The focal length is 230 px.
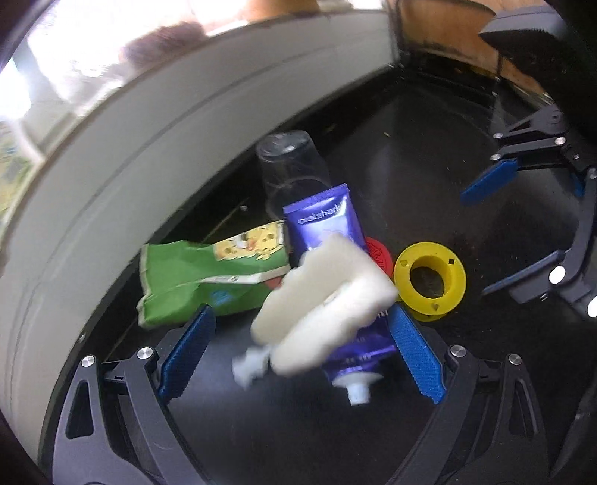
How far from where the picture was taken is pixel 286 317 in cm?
12.1

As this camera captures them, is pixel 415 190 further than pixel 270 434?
Yes

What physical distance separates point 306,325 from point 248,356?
0.071 meters

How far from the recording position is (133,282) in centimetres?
18.1

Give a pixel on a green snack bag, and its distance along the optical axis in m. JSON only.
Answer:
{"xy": [194, 277], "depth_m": 0.154}

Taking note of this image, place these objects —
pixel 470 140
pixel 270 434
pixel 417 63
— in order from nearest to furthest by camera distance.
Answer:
pixel 270 434 < pixel 470 140 < pixel 417 63

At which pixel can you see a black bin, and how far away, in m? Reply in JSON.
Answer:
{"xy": [428, 123], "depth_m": 0.272}

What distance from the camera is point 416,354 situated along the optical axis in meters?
0.076

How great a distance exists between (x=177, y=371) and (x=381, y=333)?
10.9 centimetres

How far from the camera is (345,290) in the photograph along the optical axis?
0.109 m

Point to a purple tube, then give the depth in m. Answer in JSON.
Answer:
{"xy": [325, 223], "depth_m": 0.162}

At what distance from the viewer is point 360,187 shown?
0.226m

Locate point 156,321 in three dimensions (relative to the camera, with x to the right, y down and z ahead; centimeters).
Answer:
(-11.0, 6.1, 14.3)

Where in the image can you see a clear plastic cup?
(291, 164)

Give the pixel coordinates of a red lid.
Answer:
(380, 257)

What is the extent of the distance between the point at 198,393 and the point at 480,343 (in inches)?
8.85

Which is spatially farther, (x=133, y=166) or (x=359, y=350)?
(x=133, y=166)

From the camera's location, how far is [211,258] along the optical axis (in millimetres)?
157

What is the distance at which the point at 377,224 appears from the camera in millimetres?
197

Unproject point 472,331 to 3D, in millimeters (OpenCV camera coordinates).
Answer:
(130, 66, 126)

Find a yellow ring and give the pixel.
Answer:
(433, 277)

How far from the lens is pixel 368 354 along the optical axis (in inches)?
4.59

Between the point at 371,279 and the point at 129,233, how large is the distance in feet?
0.687
